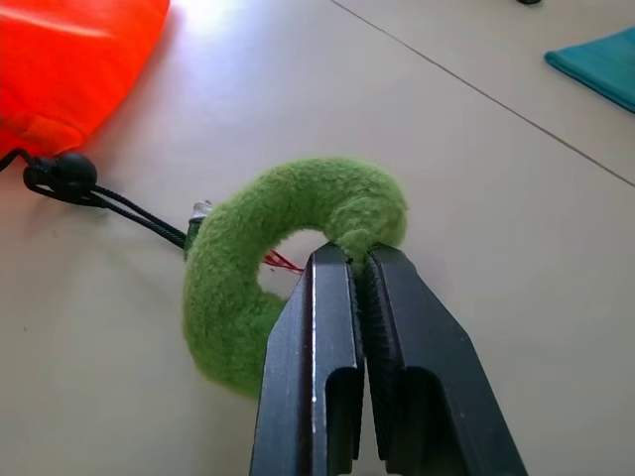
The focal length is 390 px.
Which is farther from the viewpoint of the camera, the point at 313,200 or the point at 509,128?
the point at 509,128

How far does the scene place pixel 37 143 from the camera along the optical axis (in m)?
0.158

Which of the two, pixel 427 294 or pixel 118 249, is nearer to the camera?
pixel 427 294

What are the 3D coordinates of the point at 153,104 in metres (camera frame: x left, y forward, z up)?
(0.084, 0.206, 0.070)

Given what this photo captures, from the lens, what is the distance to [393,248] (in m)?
0.091

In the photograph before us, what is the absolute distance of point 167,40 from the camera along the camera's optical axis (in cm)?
24.8

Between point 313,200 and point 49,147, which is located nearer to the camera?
point 313,200

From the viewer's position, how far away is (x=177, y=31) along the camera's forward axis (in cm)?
25.5

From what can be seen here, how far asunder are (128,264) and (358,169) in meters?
0.095

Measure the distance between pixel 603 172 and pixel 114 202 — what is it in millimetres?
255

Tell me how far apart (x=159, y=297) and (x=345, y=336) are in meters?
0.095

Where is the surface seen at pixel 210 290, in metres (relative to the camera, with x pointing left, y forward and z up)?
(0.025, 0.098, -0.013)

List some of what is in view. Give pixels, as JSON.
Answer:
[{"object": "green ring", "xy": [238, 322]}]

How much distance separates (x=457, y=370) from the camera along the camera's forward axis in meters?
0.060

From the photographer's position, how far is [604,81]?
10.12 inches

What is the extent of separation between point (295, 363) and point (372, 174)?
5.9cm

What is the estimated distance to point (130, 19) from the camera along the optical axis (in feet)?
0.705

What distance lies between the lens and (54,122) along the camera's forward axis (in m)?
0.162
